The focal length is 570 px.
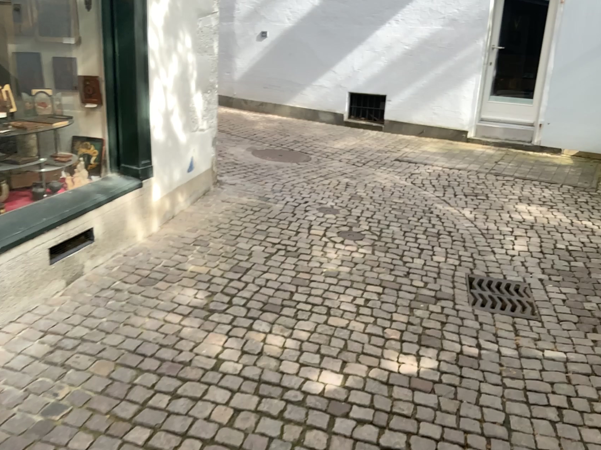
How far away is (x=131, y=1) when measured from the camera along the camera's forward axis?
3.49 m

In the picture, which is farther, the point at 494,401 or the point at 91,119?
the point at 91,119

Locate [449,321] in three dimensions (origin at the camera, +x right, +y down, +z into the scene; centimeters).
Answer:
(82, 53, 317)

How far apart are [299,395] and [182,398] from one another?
47 centimetres

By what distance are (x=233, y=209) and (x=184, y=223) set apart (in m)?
0.52

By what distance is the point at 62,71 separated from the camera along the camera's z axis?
3616 mm

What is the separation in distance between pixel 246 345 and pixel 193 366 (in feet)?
1.01

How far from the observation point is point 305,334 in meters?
2.86

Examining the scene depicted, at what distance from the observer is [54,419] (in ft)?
6.76

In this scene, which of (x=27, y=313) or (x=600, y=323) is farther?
(x=600, y=323)

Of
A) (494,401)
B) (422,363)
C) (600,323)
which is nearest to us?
(494,401)

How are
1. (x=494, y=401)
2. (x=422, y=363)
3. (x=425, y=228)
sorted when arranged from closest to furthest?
(x=494, y=401) < (x=422, y=363) < (x=425, y=228)

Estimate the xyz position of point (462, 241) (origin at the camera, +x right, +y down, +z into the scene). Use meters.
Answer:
(1.26, 0.13, 4.48)

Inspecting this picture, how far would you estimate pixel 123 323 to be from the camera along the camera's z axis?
109 inches

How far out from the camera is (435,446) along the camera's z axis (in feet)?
7.00

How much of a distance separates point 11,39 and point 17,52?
0.28 feet

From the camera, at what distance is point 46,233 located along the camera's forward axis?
285cm

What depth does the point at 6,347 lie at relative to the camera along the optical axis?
246cm

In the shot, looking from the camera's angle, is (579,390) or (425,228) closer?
(579,390)

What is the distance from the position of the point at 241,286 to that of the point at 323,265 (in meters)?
0.67

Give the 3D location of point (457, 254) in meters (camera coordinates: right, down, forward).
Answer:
(1.14, 0.22, 4.19)

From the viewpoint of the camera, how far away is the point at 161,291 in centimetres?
316

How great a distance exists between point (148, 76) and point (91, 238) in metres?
1.17
